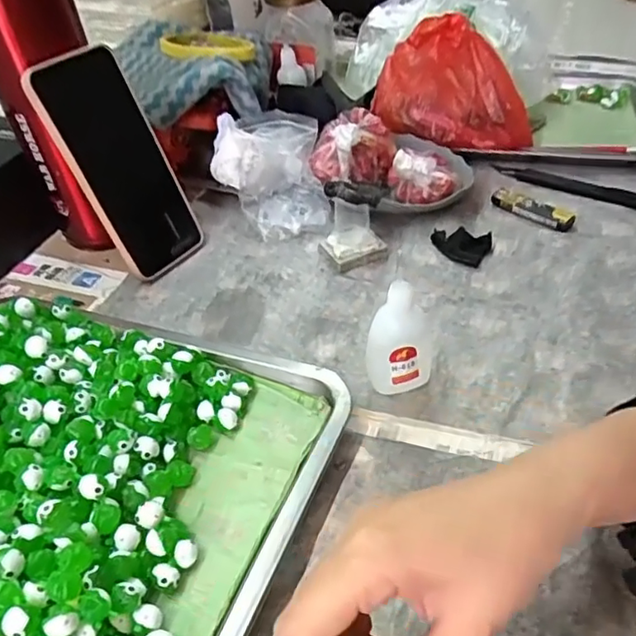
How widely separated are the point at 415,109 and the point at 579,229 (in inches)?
7.90

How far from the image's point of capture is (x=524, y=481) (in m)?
0.21

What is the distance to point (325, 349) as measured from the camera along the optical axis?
429mm

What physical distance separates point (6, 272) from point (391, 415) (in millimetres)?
376

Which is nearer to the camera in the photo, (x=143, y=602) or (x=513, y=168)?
(x=143, y=602)

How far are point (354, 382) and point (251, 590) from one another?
16.9 cm

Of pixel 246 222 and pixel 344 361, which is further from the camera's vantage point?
pixel 246 222

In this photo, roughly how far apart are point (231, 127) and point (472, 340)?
0.985 ft

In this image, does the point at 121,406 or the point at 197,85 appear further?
the point at 197,85

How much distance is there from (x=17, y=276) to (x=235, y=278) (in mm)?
195

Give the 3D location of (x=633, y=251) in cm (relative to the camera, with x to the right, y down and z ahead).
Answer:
(27.0, -5.3, 47.8)

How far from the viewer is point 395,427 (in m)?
0.36

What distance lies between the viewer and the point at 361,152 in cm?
56.1

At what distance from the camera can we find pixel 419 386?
384 mm

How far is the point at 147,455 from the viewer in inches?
13.30

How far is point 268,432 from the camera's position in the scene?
366mm

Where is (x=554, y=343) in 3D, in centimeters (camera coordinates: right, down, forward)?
(17.8, 2.2, 41.2)

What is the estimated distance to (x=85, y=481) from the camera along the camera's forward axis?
30.7 cm

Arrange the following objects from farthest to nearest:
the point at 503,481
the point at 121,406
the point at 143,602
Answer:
the point at 121,406 > the point at 143,602 > the point at 503,481

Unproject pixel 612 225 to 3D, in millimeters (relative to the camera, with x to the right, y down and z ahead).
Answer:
(269, -79, 515)

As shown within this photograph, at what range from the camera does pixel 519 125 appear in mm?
595

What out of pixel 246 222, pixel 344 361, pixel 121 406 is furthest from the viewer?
pixel 246 222

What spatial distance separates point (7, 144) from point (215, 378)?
315 millimetres
